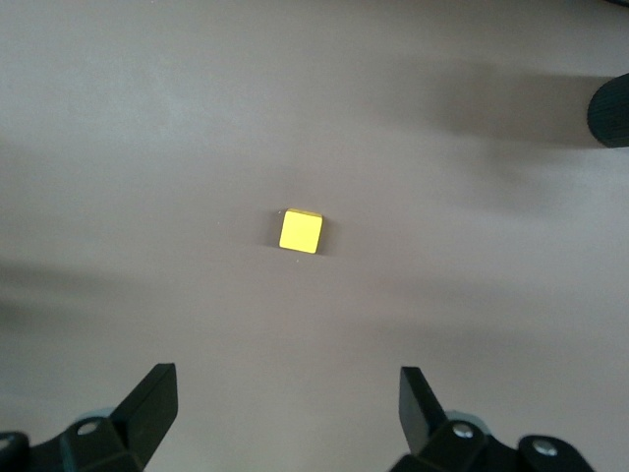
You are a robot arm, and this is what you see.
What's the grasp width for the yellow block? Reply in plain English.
In reality, the yellow block is 5.1 cm wide.
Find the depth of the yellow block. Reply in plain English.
From the lens, the yellow block is about 50.8 cm away.
